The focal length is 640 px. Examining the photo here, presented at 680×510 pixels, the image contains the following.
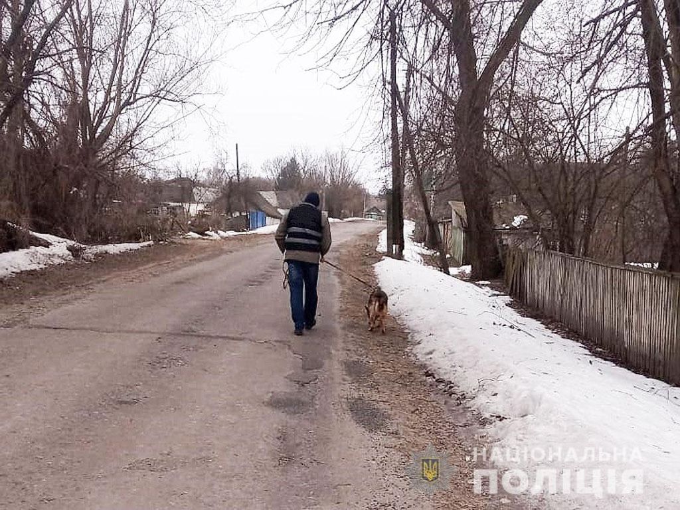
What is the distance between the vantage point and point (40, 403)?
16.7 feet

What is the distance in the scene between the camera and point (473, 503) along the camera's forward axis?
3.84m

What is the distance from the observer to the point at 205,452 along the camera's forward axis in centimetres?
430

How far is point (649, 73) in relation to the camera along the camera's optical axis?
952 centimetres

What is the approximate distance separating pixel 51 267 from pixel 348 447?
521 inches

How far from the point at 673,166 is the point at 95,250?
15934mm

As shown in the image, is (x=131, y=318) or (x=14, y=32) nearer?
(x=131, y=318)

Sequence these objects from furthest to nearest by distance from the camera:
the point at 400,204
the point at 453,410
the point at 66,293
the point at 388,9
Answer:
1. the point at 400,204
2. the point at 66,293
3. the point at 388,9
4. the point at 453,410

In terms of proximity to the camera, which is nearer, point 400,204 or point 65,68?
point 65,68

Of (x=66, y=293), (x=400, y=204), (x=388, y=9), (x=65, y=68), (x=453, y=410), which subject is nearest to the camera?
(x=453, y=410)

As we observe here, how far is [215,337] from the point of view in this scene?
7.94 m

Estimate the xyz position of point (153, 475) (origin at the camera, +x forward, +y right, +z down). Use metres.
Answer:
(3.90, -1.14, 1.35)

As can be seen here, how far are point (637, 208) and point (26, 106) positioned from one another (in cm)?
1422

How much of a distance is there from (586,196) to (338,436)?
37.1 ft

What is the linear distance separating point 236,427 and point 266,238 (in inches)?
1330

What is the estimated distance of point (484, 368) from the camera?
652 centimetres

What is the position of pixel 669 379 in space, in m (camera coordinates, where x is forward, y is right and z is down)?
(8.23, 4.26, 1.61)

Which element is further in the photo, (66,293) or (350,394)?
(66,293)

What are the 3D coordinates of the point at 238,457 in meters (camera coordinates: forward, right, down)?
(4.25, -0.68, 1.36)

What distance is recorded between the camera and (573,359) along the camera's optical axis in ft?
27.7

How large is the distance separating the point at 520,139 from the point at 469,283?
3.96m

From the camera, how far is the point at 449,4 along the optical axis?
833cm

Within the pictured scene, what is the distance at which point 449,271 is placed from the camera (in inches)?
834
